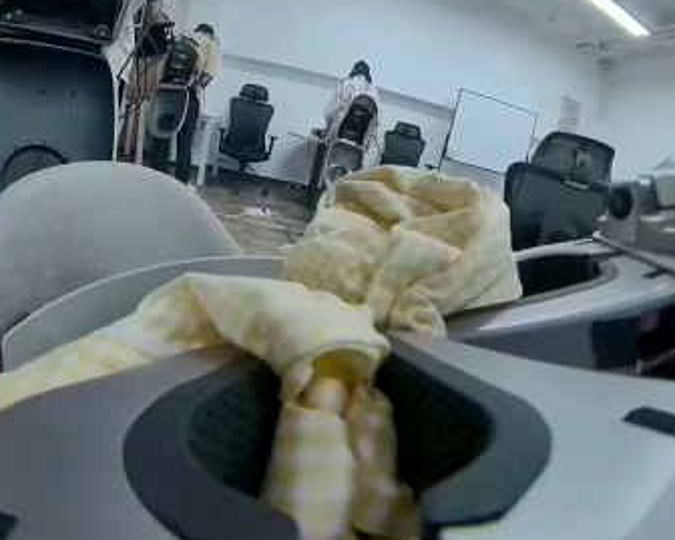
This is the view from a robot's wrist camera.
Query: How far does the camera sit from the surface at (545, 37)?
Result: Roughly 2682 mm.
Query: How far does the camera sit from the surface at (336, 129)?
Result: Roughly 2081 mm.
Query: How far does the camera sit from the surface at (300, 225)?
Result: Roughly 2286 mm.
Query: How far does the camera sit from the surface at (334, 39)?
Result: Roughly 2526 mm.
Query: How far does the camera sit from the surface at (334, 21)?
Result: Roughly 2429 mm.
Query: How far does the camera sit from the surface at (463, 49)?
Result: Roughly 2697 mm.
